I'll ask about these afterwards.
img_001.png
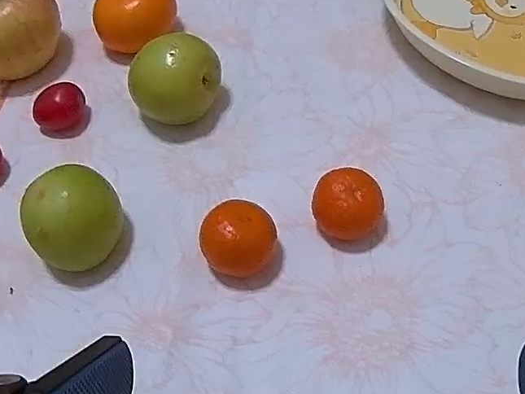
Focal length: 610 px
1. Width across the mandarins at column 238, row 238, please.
3.7cm
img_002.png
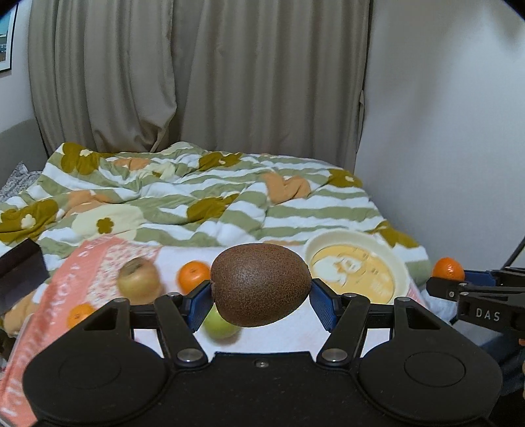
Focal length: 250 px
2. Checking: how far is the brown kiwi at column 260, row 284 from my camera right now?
12.6cm
